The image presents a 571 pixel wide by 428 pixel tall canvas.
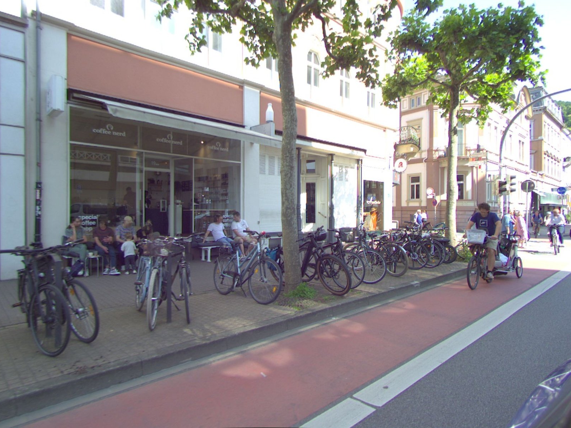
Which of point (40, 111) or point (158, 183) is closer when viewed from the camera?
point (40, 111)

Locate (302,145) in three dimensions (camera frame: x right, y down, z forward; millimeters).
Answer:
(672, -2593, 13980)

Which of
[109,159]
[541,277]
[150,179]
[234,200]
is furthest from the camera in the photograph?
[150,179]

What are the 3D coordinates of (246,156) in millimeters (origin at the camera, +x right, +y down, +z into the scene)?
(-1339, -1858, 11832)

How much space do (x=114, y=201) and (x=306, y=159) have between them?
8335 millimetres

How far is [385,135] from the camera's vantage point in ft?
60.7

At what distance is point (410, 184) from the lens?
33.2 meters

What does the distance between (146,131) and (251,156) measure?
5.61 meters

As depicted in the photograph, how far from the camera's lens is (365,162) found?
17210mm

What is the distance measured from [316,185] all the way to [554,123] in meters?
51.9

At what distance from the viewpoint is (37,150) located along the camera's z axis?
746cm

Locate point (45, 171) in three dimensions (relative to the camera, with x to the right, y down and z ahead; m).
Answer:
(-5.41, -0.92, 7.68)

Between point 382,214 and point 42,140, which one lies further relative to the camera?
point 382,214

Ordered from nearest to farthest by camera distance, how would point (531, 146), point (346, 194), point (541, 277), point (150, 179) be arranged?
1. point (541, 277)
2. point (150, 179)
3. point (346, 194)
4. point (531, 146)

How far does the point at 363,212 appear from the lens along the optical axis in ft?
56.0

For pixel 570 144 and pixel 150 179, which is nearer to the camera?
pixel 150 179

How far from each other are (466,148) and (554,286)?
25.7 meters

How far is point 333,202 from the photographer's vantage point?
1565cm

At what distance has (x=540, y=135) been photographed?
47515 millimetres

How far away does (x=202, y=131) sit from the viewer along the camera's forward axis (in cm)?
793

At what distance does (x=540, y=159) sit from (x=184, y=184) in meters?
49.5

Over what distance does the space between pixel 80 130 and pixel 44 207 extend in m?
6.57

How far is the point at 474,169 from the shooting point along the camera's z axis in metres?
29.4
